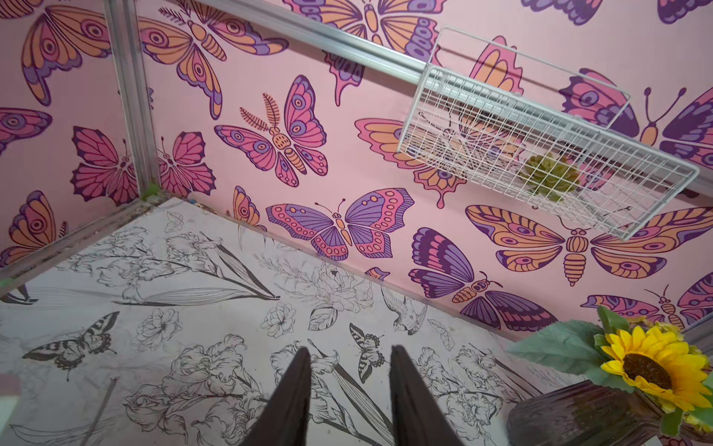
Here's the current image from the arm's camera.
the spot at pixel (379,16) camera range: 0.375 meters
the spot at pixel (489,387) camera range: 0.463 meters
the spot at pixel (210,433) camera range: 0.307 meters
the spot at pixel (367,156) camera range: 0.481 meters
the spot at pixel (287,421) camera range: 0.065 meters
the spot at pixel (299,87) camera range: 0.449 meters
